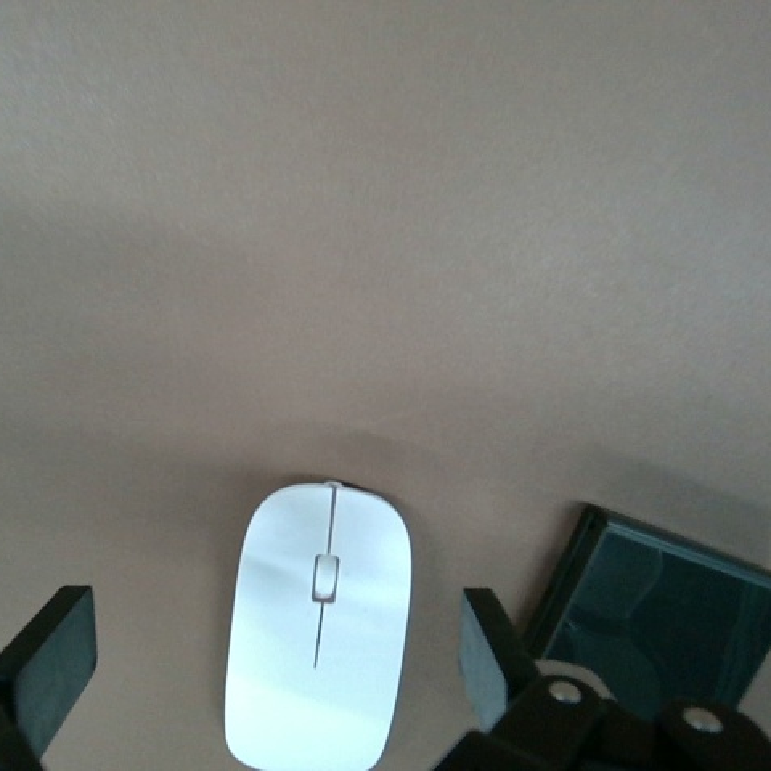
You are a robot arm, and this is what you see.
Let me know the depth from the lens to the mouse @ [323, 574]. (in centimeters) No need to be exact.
19cm
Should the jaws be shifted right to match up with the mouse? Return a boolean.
true
